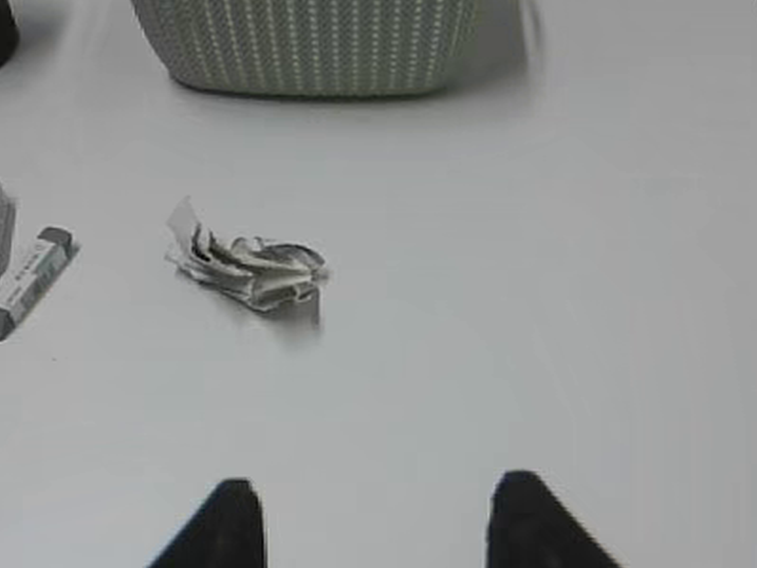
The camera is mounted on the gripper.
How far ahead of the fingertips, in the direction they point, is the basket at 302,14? Roughly 401mm.
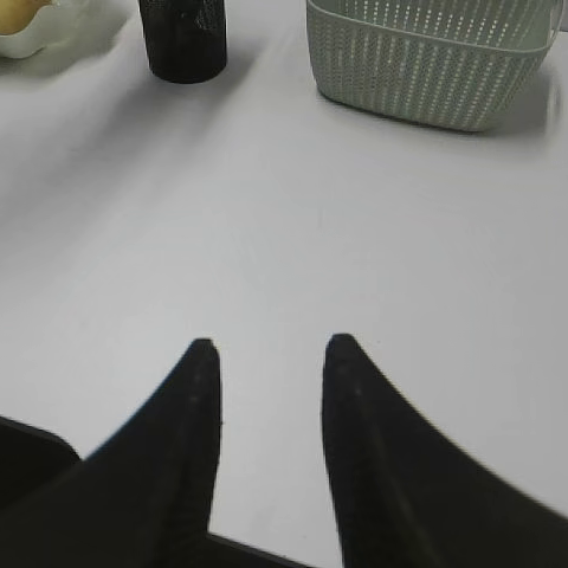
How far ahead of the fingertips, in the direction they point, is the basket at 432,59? Roughly 376mm.
